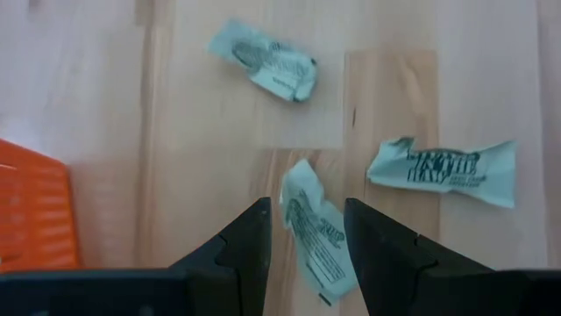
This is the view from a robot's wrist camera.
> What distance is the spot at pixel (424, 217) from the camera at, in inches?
Approximately 5.0 inches
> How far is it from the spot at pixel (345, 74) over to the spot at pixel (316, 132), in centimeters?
Approximately 3.2 centimeters
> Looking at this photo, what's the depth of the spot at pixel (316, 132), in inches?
Approximately 5.3 inches
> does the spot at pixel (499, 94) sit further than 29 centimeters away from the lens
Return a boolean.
False
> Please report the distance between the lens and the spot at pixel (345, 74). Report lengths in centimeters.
Approximately 13.5 centimeters
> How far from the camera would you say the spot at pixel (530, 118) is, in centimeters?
Approximately 12.5 centimeters
